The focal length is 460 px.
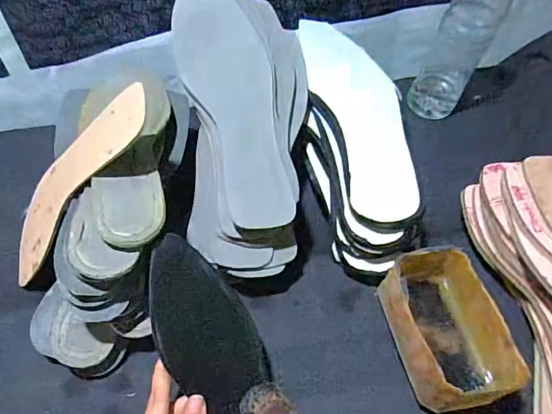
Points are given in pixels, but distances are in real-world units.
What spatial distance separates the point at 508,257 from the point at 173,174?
1.049 ft

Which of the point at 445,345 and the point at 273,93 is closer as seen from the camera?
the point at 445,345

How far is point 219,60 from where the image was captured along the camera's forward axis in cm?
46.1

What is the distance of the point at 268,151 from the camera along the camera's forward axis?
0.42 metres

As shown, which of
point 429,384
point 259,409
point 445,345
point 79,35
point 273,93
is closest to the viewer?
point 259,409

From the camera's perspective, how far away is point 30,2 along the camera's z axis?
0.61m

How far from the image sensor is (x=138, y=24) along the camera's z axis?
70.4 cm

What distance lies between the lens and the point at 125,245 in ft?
1.09

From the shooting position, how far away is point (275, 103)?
0.46 metres

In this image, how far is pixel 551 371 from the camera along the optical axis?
401mm

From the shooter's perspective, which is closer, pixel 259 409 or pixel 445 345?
pixel 259 409

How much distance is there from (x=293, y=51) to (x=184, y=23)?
0.382 feet

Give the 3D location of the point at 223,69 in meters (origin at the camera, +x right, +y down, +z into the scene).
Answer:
(-0.053, -0.132, 0.457)

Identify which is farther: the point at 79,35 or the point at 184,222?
the point at 79,35

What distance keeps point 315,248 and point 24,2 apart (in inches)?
19.80

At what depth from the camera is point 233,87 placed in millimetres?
449

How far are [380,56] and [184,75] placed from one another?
0.49m

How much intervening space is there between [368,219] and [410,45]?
1.634 ft

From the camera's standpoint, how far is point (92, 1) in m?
0.65

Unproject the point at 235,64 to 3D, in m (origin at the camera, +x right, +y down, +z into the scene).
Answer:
(-0.041, -0.137, 0.461)

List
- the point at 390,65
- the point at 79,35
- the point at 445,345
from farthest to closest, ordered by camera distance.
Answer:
1. the point at 390,65
2. the point at 79,35
3. the point at 445,345

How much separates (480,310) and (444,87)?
0.978 feet

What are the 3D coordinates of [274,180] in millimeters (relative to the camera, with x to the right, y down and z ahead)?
(-3, -22, 407)
